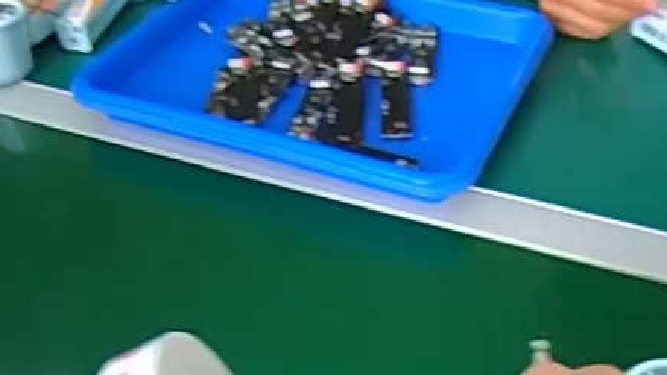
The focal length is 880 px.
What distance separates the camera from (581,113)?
27.90 inches

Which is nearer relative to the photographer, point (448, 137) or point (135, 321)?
point (448, 137)

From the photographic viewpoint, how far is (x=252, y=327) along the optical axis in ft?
3.039

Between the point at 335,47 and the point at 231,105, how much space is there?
10.2cm

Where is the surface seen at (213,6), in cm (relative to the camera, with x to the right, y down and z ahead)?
(-11.5, -17.3, 84.1)

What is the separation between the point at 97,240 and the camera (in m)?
0.873

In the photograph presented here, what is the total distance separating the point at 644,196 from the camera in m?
0.706

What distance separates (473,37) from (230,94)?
0.228 metres

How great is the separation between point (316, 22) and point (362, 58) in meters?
0.064

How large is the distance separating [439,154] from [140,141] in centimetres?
23.9

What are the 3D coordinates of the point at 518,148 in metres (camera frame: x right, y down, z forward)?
(0.149, -0.032, 0.699)

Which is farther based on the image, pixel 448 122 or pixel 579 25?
pixel 579 25

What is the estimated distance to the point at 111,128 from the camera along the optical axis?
2.320 ft

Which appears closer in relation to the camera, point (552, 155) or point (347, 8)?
point (552, 155)

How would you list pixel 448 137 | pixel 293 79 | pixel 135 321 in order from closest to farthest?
pixel 448 137
pixel 293 79
pixel 135 321

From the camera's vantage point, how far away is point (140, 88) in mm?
707

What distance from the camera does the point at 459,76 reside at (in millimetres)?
722

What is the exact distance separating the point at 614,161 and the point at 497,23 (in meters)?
0.164

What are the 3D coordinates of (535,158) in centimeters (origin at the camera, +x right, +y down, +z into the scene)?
(16.2, -2.3, 69.7)

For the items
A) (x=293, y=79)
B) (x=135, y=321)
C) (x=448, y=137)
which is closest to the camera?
(x=448, y=137)

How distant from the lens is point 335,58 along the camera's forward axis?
71.2 centimetres

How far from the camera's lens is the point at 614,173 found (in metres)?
0.705

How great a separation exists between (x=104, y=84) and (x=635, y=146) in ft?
1.424
